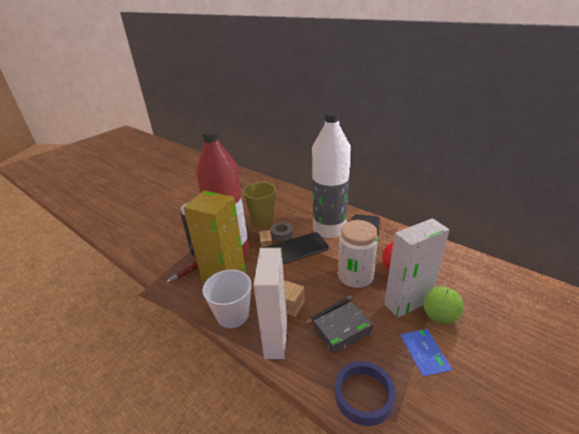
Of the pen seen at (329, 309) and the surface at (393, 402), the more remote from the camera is the pen seen at (329, 309).
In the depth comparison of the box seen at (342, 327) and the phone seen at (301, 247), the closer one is the box.
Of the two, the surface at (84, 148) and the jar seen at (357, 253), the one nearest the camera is the jar seen at (357, 253).
